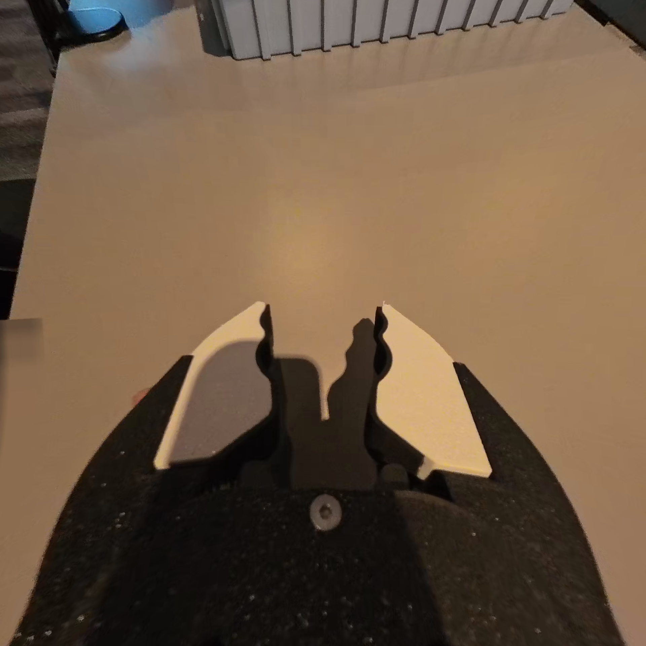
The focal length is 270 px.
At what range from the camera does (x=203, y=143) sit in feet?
0.766

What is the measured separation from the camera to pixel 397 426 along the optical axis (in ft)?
0.232

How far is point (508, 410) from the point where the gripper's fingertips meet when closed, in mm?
118

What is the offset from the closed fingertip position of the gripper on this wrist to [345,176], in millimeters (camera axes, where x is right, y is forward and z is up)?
(18, 74, 110)

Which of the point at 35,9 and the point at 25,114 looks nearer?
the point at 35,9

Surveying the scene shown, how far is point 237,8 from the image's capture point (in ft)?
0.799

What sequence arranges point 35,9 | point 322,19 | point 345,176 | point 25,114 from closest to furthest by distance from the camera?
point 345,176 < point 322,19 < point 35,9 < point 25,114

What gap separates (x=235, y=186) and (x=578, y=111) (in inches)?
12.44

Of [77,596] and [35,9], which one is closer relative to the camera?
[77,596]

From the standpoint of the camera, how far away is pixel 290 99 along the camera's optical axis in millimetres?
256

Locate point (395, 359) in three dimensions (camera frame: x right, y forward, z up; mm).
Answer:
(25, 93, -13)

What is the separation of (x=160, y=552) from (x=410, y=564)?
4.1 cm

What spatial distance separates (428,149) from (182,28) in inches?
12.35

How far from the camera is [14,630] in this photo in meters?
0.118

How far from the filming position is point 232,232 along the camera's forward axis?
0.198 m

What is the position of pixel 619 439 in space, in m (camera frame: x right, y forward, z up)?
(0.159, 0.146, -0.063)

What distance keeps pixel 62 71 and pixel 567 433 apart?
517 mm

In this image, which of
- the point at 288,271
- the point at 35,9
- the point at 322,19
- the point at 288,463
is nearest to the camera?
the point at 288,463

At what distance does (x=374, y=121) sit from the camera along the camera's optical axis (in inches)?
9.60

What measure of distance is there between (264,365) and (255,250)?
11.4 cm

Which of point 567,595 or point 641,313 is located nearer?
point 567,595

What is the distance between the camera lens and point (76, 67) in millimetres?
275

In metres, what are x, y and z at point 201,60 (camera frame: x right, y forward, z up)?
(-0.125, 0.279, 0.271)

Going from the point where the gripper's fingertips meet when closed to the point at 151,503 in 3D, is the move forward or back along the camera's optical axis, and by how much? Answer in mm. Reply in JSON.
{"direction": "back", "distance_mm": 91}

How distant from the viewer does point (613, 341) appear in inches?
6.54

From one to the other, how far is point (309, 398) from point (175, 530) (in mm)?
109

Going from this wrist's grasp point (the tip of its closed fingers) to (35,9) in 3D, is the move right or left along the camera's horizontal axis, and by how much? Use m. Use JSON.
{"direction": "left", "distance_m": 0.322}
